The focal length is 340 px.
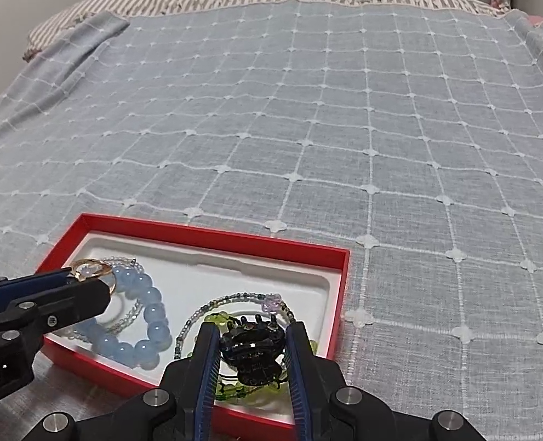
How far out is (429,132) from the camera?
398 millimetres

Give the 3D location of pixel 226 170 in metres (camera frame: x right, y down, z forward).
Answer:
(-0.045, -0.051, 0.338)

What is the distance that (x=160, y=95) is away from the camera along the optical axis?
55.0 cm

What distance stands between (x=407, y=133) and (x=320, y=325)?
0.325 metres

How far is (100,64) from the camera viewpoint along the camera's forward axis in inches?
28.04

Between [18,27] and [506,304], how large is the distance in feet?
6.632

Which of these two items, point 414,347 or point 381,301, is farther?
point 381,301

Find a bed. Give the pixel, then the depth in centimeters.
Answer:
[374,124], 41.5 centimeters

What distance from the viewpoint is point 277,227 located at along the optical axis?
0.271m

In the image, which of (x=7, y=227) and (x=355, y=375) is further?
(x=7, y=227)

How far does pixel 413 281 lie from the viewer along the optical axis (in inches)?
8.57

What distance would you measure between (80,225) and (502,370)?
0.296 meters

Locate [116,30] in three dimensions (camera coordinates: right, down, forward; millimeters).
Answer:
(-419, -540, 755)

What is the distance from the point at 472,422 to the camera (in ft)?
0.448

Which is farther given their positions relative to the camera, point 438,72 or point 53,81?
point 53,81

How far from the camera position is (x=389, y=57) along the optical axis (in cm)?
54.8

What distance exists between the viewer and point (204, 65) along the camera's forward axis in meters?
0.647

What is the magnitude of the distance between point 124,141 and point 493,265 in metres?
0.444
